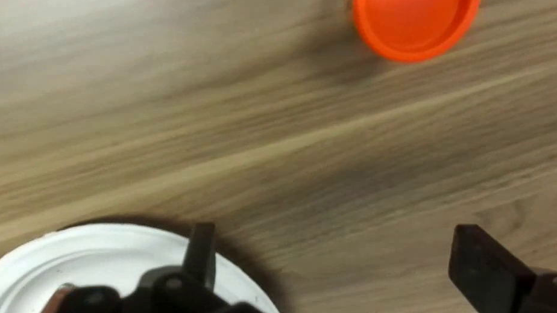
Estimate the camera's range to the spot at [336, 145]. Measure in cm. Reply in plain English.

The distance between the lens and the spot at [336, 145] is 26.3 centimeters.

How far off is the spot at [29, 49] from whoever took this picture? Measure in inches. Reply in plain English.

Measured from the camera, the spot at [29, 49] is 9.2 inches away.

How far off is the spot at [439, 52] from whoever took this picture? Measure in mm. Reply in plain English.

The range from the camera to the spot at [439, 52] is 195 millimeters.

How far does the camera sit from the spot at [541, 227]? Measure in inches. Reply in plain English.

The depth of the spot at [541, 227] is 11.5 inches.

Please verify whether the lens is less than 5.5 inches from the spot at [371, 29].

No

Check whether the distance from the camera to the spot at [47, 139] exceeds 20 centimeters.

Yes

